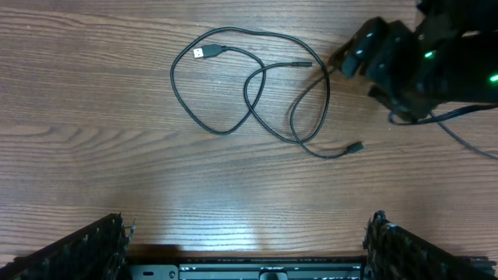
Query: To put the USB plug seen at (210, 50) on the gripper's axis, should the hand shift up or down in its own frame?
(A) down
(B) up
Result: (B)
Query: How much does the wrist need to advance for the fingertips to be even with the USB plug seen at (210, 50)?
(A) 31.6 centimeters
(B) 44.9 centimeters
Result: (A)
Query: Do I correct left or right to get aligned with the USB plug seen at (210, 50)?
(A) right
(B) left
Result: (B)
